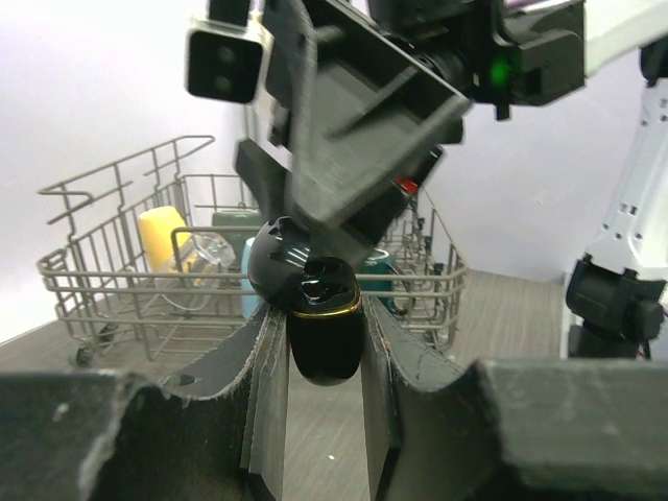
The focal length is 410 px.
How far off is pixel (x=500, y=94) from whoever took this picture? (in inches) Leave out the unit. 10.0
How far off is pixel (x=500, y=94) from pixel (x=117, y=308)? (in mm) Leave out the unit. 637
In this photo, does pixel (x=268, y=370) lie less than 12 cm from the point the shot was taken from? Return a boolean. True
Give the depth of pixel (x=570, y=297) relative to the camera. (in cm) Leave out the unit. 47.3
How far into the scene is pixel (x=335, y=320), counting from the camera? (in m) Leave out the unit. 0.124
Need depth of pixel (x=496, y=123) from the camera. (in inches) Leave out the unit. 29.1
